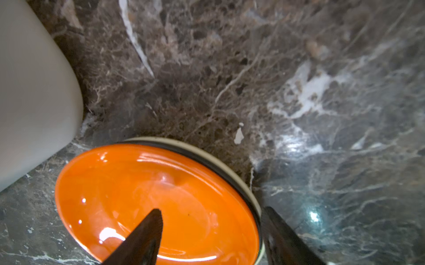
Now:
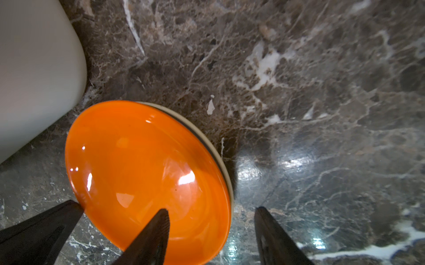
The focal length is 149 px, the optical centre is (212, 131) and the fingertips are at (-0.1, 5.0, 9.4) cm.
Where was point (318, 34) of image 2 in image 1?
[385, 52]
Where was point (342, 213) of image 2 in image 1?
[382, 238]
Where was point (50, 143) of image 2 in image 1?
[48, 172]
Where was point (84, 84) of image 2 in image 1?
[80, 112]
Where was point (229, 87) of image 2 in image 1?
[262, 114]
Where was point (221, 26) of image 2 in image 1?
[255, 41]
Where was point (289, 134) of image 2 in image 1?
[332, 165]
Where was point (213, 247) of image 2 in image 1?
out of view
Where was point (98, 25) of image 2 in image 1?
[89, 40]
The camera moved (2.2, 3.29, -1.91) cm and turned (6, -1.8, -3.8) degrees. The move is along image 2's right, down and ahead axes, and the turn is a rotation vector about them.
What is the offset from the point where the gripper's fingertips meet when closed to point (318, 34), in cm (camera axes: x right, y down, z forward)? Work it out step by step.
In image 1: (385, 52)
Lens distortion: small
Corrected for the turn = (385, 52) rotated by (-6, 1.8, 3.8) degrees = (393, 80)
Disparity in x = 393 - 318 = 75 px
Pixels from centre = 393 - 212 = 181 px
Depth = (focal length * move right - pixels from centre * move ahead) / disparity = (149 * 2.2 - 181 * (-1.91)) / 75 = (327.8 - (-345.71)) / 75 = 673.51 / 75 = 9.0 cm
Right of the camera: about 6.4 cm
Down from the camera: about -5.5 cm
From the fingertips = (right, down, depth) - fingertips = (6.4, -5.5, 9.0) - (-0.1, 5.0, 9.4) = (6.5, -10.5, -0.4) cm
If I closed now, would that point be between the fingertips? no
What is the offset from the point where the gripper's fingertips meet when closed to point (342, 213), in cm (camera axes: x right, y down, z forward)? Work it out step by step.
In image 1: (382, 238)
Lens distortion: small
Corrected for the turn = (382, 238) rotated by (-6, 1.8, 3.8) degrees = (401, 282)
Disparity in y = 282 - 213 = 69 px
Pixels from centre = 282 - 131 = 151 px
Depth = (focal length * move down - pixels from centre * move ahead) / disparity = (149 * 3.29 - 151 * (-1.91)) / 69 = (490.21 - (-288.41)) / 69 = 778.62 / 69 = 11.3 cm
Right of the camera: about 9.9 cm
Down from the camera: about 5.8 cm
From the fingertips = (right, down, depth) - fingertips = (9.9, 5.8, 11.3) - (-0.1, 5.0, 9.4) = (10.0, 0.8, 1.9) cm
If I closed now, would that point be between the fingertips? no
